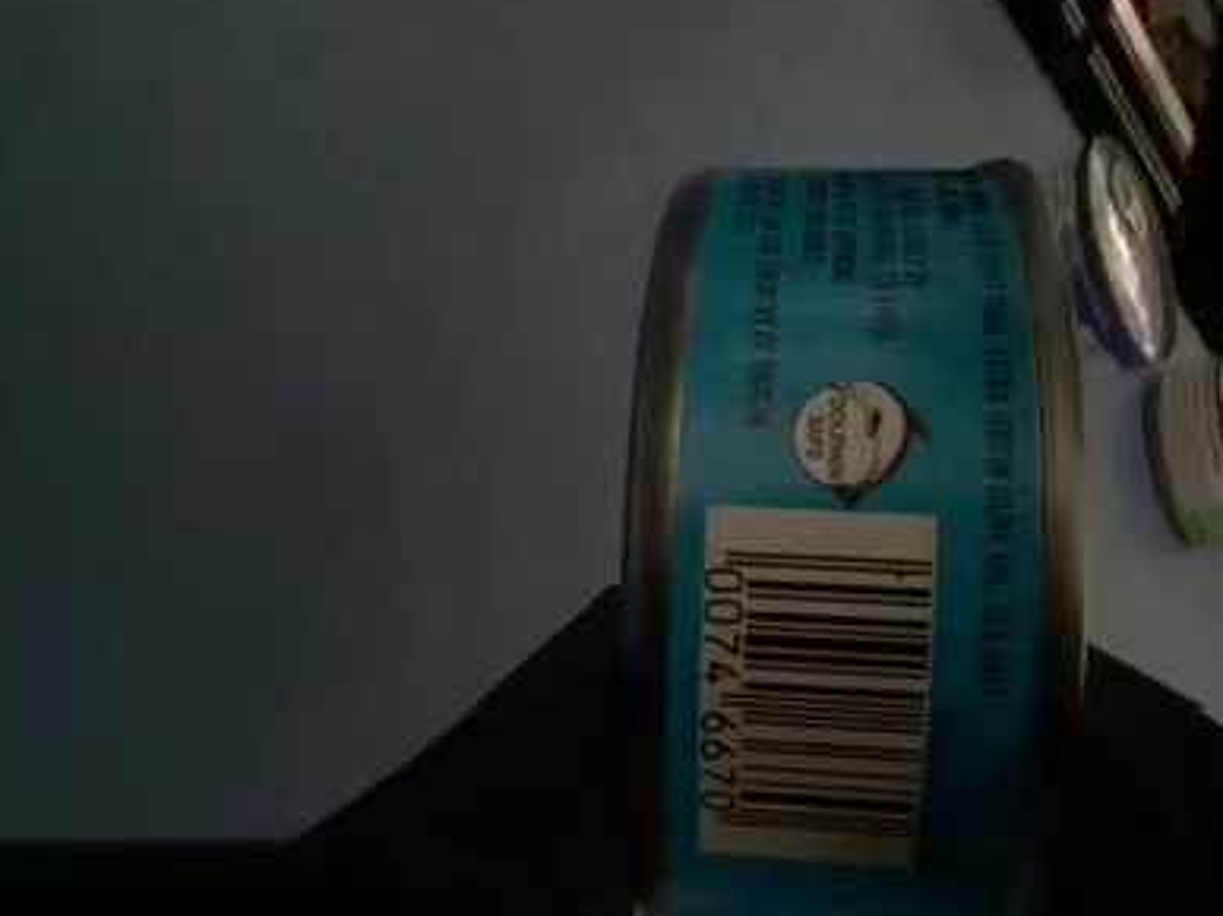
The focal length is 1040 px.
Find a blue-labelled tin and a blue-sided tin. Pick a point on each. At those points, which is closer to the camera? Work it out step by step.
Blue-labelled tin: at (1104, 206), depth ≈ 35.7 cm
Blue-sided tin: at (851, 560), depth ≈ 7.7 cm
Compare the depths: 7.7 < 35.7
Answer: blue-sided tin
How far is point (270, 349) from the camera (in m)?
0.145
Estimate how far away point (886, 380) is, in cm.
8.0
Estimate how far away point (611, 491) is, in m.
0.192
